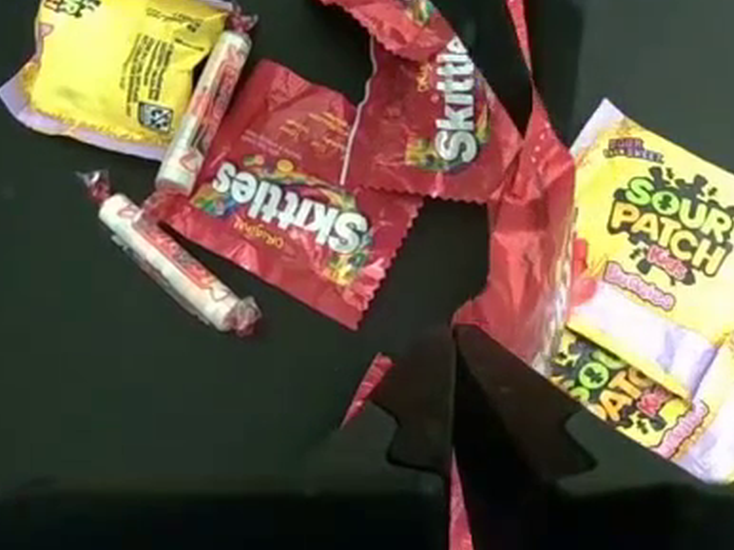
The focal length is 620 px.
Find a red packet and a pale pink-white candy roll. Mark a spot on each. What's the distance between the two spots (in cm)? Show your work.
Red packet: pixel (312, 235), depth ≈ 21.1 cm
Pale pink-white candy roll: pixel (229, 56), depth ≈ 22.2 cm
Difference in the image plane ≈ 7.2 cm
Depth difference = 22.2 − 21.1 = 1.1 cm
Straight-line distance = √(difference in the image plane² + depth difference²) = √(7.2² + 1.1²) = 7.3 cm
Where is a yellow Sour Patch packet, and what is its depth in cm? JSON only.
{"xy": [681, 227], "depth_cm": 19.7}
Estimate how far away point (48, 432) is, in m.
0.208
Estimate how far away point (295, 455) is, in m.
0.201
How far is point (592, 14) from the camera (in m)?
0.228
